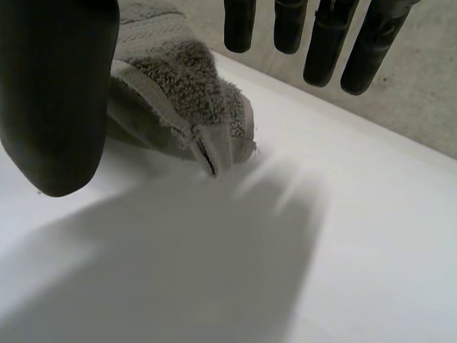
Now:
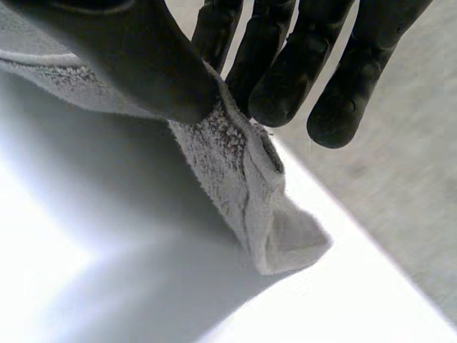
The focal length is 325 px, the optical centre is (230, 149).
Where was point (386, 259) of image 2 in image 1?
[439, 153]
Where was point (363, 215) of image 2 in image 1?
[401, 122]
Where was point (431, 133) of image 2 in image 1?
[444, 19]
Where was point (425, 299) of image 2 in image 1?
out of view
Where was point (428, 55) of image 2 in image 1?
out of view
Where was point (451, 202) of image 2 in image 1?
out of view
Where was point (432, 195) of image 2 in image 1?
out of view
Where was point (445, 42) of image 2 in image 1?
out of view
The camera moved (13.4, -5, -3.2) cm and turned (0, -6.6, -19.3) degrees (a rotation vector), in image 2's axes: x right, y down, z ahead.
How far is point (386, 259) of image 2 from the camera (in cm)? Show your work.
Match in image 1: (439, 153)
Lens distortion: small
With the camera's turn undone = (439, 153) rotated by (0, 6.6, 19.3) degrees = (481, 235)
Parallax in x = 481 - 386 = 95 px
Pixels from centre = 481 - 230 = 251 px
Depth = (focal length * move right - pixels from centre * move ahead) / parallax = (325 * 13.4 - 251 * (-3.2)) / 95 = (4355 - (-803.2)) / 95 = 5158.2 / 95 = 54.3 cm
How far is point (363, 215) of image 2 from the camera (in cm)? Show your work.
Match in image 1: (401, 122)
Lens distortion: small
With the camera's turn undone = (401, 122) rotated by (0, 6.6, 19.3) degrees = (451, 189)
Parallax in x = 451 - 363 = 88 px
Pixels from centre = 451 - 230 = 221 px
Depth = (focal length * move right - pixels from centre * move ahead) / parallax = (325 * 13.4 - 221 * (-3.2)) / 88 = (4355 - (-707.2)) / 88 = 5062.2 / 88 = 57.5 cm
